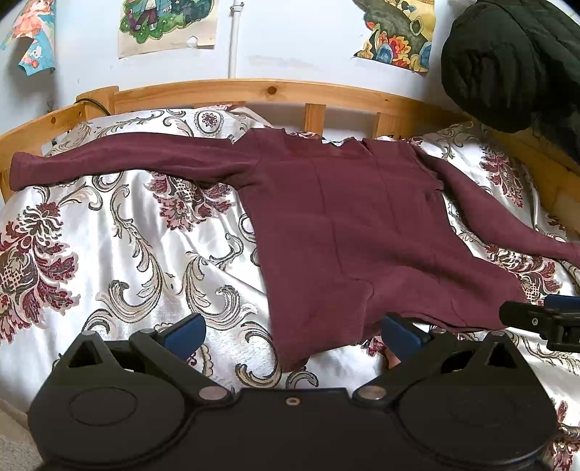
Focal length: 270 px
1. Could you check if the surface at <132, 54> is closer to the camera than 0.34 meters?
Nope.
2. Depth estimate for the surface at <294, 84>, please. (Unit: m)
0.538 meters.
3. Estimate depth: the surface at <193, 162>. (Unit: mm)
389 millimeters.
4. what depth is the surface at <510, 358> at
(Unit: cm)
6.3 centimeters.
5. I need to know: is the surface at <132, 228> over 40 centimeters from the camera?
Nope.
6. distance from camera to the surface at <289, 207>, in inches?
16.3 inches.
